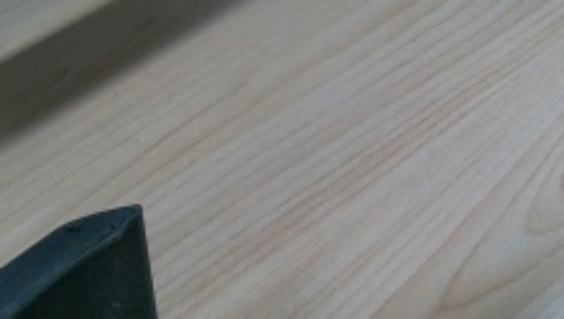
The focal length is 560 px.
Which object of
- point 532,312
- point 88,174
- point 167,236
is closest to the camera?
point 532,312

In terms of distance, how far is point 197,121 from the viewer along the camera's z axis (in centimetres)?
34.8

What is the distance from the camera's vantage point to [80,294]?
78 mm

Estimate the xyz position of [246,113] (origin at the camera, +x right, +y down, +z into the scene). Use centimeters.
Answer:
(-2.0, -2.7, 33.8)

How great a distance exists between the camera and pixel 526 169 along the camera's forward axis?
24.3 centimetres

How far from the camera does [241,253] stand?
10.36 inches

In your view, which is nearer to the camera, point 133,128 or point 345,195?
point 345,195

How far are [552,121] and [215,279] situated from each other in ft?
0.58

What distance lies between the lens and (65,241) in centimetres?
8.7

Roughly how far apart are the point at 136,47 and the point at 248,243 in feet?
0.74

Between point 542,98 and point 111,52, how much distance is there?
1.024ft

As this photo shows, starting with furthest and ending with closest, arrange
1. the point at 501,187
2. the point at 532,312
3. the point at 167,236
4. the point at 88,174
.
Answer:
the point at 88,174
the point at 167,236
the point at 501,187
the point at 532,312

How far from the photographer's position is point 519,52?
301 mm

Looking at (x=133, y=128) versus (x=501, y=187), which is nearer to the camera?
(x=501, y=187)

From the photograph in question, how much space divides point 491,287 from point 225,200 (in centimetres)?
14.2

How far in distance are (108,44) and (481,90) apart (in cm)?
29.0

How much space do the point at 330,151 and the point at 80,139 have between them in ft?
0.56

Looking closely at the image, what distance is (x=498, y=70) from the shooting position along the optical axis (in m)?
0.30

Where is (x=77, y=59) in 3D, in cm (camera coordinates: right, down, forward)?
(-15.0, -7.4, 44.7)

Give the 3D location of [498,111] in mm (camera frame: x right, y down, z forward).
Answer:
(112, -25, 275)

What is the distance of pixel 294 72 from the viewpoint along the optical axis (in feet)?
1.15

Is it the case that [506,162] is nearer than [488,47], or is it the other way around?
[506,162]

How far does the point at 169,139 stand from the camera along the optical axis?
0.34 metres
